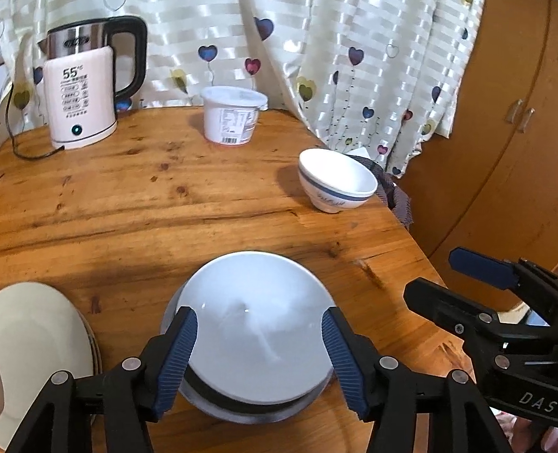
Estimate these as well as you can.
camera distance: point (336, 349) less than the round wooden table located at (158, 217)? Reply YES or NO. YES
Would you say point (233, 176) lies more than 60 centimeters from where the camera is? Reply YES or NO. NO
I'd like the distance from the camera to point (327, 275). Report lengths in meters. 0.282 meters
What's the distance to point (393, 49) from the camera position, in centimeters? 65.7 centimeters
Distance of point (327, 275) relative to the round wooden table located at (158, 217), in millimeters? 207 millimeters
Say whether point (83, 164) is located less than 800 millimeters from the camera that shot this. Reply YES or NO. YES
